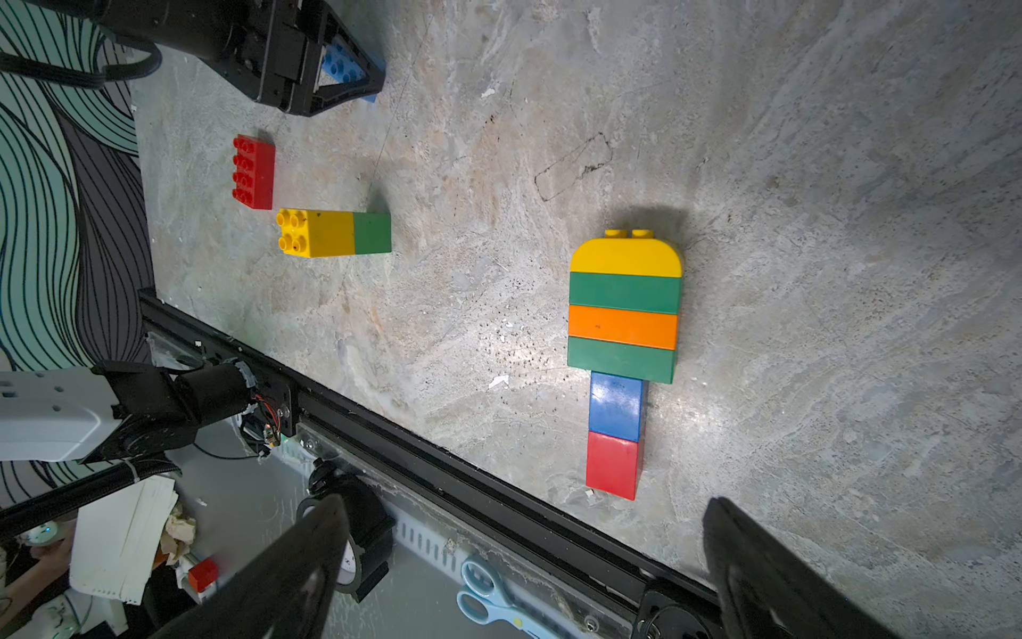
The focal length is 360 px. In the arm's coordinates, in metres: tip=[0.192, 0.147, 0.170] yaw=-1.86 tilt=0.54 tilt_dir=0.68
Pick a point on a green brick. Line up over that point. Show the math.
Green brick: pixel (640, 362)
Where the gripper would land: (623, 369)
Error right in the picture ≈ 0.010 m
Error up in the picture ≈ 0.005 m
Picture right, in the arm's axes = (cos(yaw), sin(yaw)) = (cos(-1.86), sin(-1.86)) = (-0.285, -0.958)
Picture up, in the arm's axes = (-sin(yaw), cos(yaw)) = (0.958, -0.285)
Move = error right * picture right + error up * picture up = 0.010 * (-0.285, -0.958) + 0.005 * (0.958, -0.285) = (0.002, -0.011) m
Target = tip + move = (0.192, 0.147) + (0.002, -0.011) = (0.194, 0.136) m
Length of the move = sqrt(0.002^2 + (-0.011)^2) = 0.011 m
Lined up before moving (within 0.02 m)? 0.011 < 0.02, so yes
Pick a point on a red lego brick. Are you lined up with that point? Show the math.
Red lego brick: pixel (253, 161)
Where the gripper would land: (623, 369)
Error right in the picture ≈ -0.378 m
Error up in the picture ≈ 0.148 m
Picture right, in the arm's axes = (cos(yaw), sin(yaw)) = (cos(-1.86), sin(-1.86)) = (-0.285, -0.958)
Picture up, in the arm's axes = (-sin(yaw), cos(yaw)) = (0.958, -0.285)
Move = error right * picture right + error up * picture up = -0.378 * (-0.285, -0.958) + 0.148 * (0.958, -0.285) = (0.250, 0.320) m
Target = tip + move = (0.192, 0.147) + (0.250, 0.320) = (0.442, 0.467) m
Length of the move = sqrt(0.250^2 + 0.320^2) = 0.406 m
Lined up (within 0.02 m)? 0.406 >= 0.02, so no
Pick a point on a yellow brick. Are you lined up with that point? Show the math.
Yellow brick: pixel (317, 234)
Where the gripper would land: (623, 369)
Error right in the picture ≈ -0.218 m
Error up in the picture ≈ 0.076 m
Picture right, in the arm's axes = (cos(yaw), sin(yaw)) = (cos(-1.86), sin(-1.86)) = (-0.285, -0.958)
Picture up, in the arm's axes = (-sin(yaw), cos(yaw)) = (0.958, -0.285)
Move = error right * picture right + error up * picture up = -0.218 * (-0.285, -0.958) + 0.076 * (0.958, -0.285) = (0.135, 0.187) m
Target = tip + move = (0.192, 0.147) + (0.135, 0.187) = (0.327, 0.334) m
Length of the move = sqrt(0.135^2 + 0.187^2) = 0.231 m
Lined up (within 0.02 m)? 0.231 >= 0.02, so no
